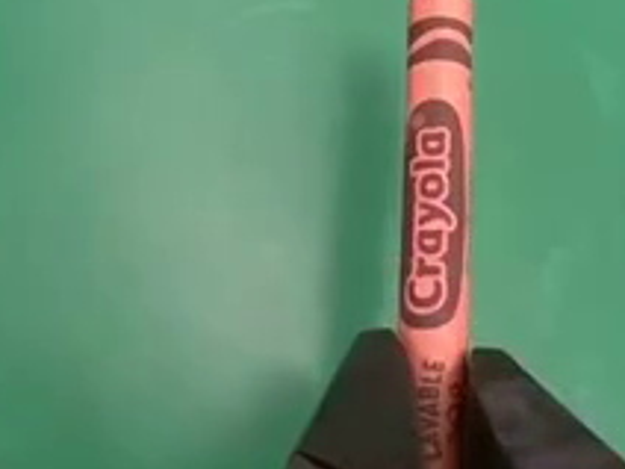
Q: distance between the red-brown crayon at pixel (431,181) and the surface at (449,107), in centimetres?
1.1 cm
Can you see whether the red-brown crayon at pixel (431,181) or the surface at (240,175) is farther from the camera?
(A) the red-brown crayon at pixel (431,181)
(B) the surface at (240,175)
(B) the surface at (240,175)
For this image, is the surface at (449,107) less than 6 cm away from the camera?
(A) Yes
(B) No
(B) No
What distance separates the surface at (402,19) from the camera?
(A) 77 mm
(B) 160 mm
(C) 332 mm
(B) 160 mm
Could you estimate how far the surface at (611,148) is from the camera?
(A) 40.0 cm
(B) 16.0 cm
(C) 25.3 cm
(B) 16.0 cm
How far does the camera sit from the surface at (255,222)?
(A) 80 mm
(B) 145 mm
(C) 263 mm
(B) 145 mm
